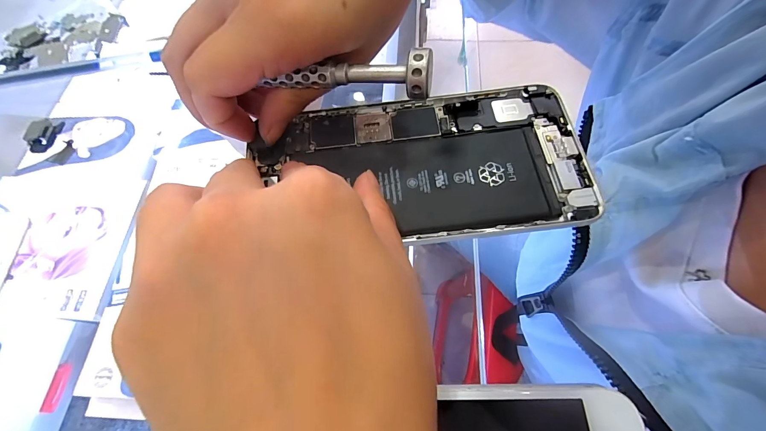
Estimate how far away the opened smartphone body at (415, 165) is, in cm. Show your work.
Edges: (263, 183), (586, 153)
Real span ≈ 15.3 cm
Span in the image = √((586 - 263)² + (183 - 153)²) = 324 px
Focal length ≈ 330 px
Distance = focal length · real span / span in the image = 330 · 15.3 / 324 = 15.6 cm
